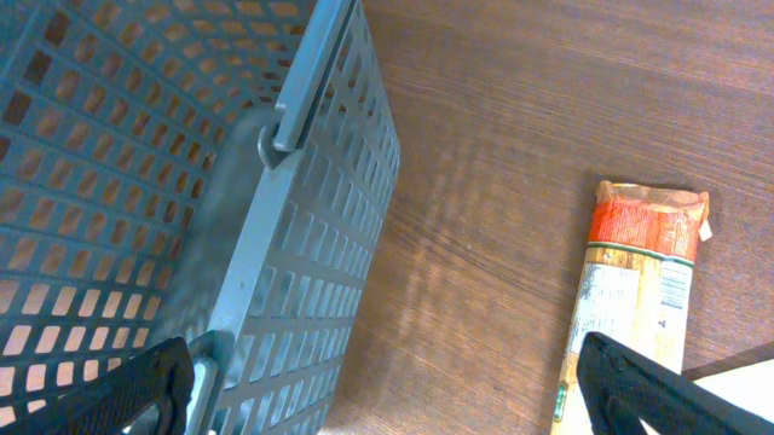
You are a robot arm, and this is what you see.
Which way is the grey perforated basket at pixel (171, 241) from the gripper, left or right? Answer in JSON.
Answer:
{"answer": "left"}
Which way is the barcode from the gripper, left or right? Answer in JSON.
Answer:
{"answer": "right"}
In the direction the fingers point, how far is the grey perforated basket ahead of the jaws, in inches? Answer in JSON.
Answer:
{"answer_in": 12.6}
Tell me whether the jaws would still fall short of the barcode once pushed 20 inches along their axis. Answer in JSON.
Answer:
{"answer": false}
